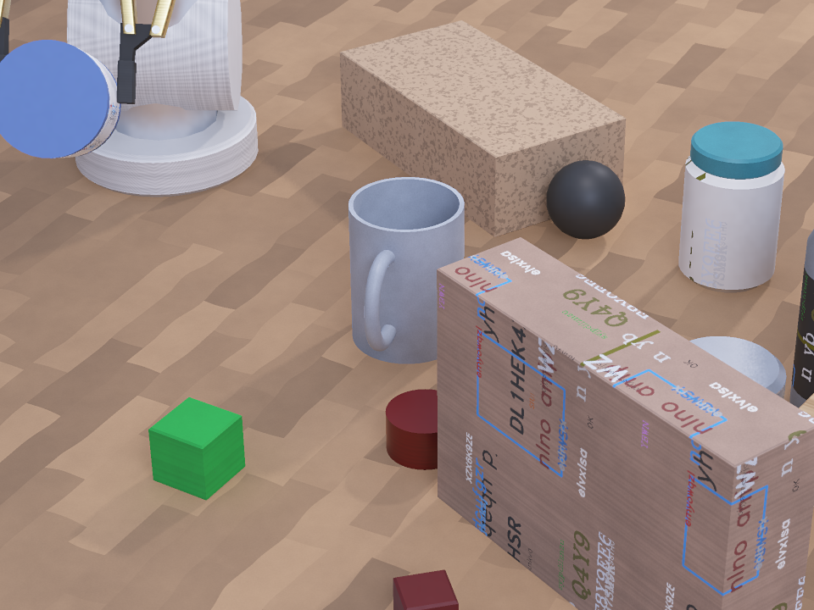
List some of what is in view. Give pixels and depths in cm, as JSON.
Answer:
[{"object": "box", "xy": [475, 120], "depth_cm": 142.2}, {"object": "ball", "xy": [585, 199], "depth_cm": 136.7}]

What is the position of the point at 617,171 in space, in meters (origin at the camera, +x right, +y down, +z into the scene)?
(0.157, -0.100, 1.444)

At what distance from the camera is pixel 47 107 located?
101.9 centimetres

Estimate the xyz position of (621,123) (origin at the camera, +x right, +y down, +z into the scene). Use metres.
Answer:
(0.157, -0.134, 1.424)

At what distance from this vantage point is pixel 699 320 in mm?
1307

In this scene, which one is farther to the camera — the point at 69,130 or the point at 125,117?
the point at 125,117

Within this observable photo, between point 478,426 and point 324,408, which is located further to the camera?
point 324,408

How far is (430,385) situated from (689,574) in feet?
1.060

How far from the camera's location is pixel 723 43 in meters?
1.700

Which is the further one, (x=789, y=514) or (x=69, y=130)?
(x=69, y=130)

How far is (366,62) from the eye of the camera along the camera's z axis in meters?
1.513

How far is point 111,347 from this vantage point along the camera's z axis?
50.63 inches

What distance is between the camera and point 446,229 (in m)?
1.224

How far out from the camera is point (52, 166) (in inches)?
59.55

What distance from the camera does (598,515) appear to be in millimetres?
1007

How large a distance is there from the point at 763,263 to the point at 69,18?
0.532 m

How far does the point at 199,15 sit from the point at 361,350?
1.004 ft

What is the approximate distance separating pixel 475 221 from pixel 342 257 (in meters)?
0.107
